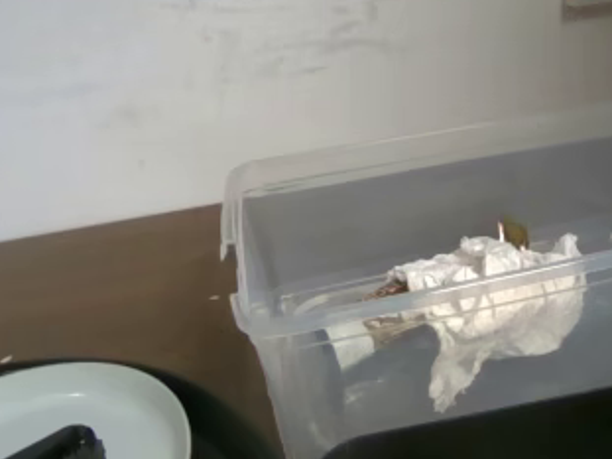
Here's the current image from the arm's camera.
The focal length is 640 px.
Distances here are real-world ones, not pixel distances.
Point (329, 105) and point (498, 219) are 22.5 centimeters apart.
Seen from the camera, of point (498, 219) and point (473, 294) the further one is point (498, 219).
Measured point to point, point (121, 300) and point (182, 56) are 22.1 centimeters apart.
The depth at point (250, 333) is 26.6 centimeters.
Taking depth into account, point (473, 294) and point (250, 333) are 9.3 centimeters apart.
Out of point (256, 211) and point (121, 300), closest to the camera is point (256, 211).
